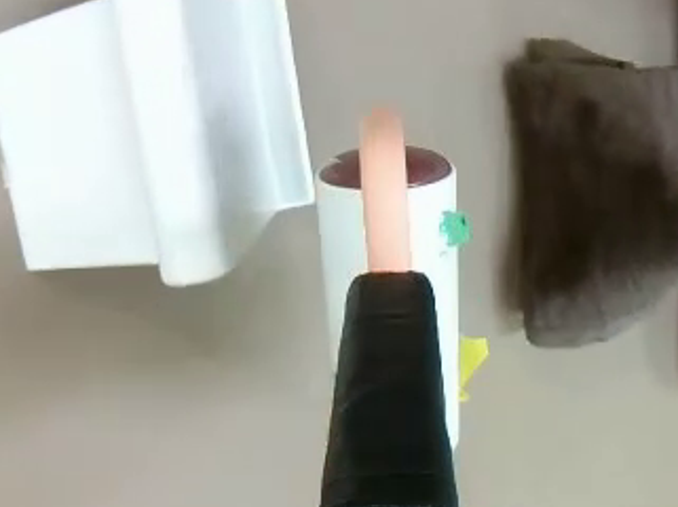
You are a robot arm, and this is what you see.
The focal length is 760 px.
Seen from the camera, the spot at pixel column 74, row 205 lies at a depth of 29.5 cm.
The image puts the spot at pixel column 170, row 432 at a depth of 36.2 cm.
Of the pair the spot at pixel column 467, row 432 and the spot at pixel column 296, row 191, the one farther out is the spot at pixel column 467, row 432.
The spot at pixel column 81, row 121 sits 28.1 cm from the camera.
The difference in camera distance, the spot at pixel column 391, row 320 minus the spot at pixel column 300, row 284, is -23.7 cm.
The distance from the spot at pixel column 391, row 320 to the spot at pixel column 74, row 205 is 19.1 cm.
